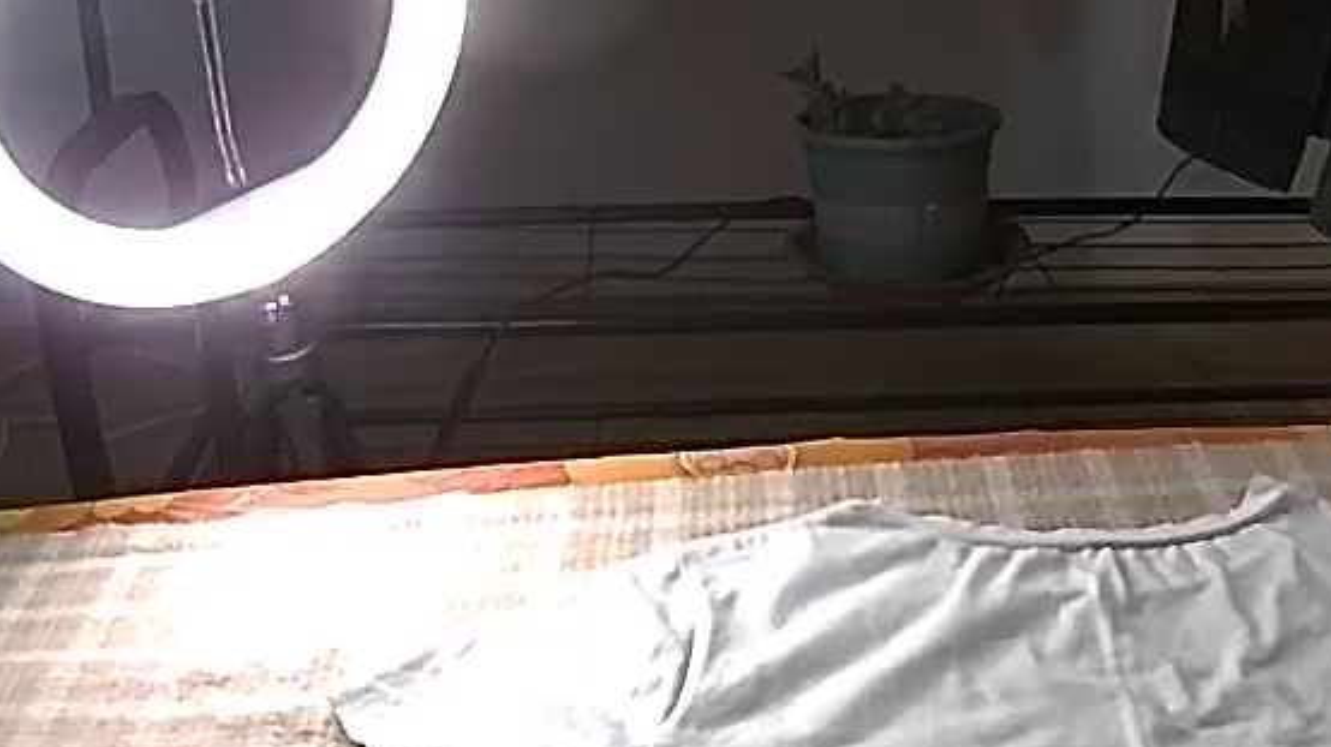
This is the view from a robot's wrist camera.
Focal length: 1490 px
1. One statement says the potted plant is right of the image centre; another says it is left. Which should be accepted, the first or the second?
the first
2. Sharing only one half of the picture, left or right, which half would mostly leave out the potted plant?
left
